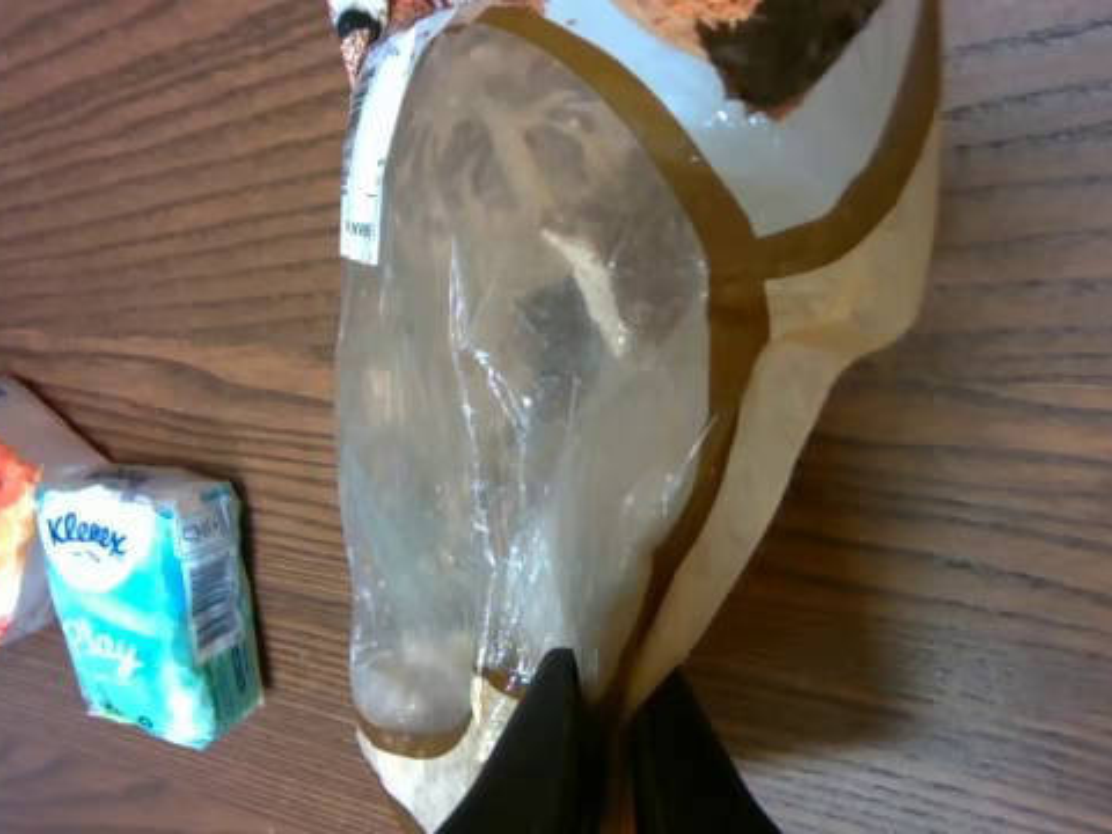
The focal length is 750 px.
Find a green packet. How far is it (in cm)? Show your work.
Location: (140, 524)
Edges: (131, 468), (168, 739)
Apparent size = sqrt((168 - 131)^2 + (739 - 468)^2) = 274 px
Physical size ≈ 7.8 cm
Distance = focal length * physical size / apparent size = 750 * 7.8 / 274 = 21.4 cm
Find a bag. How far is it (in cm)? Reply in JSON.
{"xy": [640, 165], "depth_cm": 9.8}
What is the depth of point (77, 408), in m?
0.231
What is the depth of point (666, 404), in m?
0.098
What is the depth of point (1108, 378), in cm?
13.3
